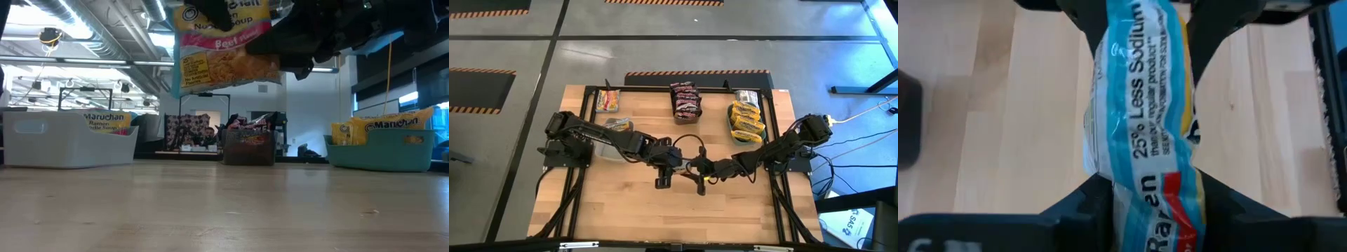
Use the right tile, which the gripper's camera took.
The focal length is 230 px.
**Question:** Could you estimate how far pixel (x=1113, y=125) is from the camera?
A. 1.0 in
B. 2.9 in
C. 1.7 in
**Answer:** B

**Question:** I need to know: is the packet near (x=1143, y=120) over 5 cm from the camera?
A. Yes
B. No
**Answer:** A

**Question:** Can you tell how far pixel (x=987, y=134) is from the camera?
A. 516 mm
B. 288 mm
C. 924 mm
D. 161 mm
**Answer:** B

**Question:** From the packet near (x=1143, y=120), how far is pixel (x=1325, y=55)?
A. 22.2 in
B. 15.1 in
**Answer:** B

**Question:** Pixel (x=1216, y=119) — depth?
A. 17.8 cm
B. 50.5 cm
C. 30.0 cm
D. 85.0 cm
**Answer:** C

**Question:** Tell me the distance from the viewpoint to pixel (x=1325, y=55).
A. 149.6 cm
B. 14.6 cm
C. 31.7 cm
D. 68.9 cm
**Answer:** C

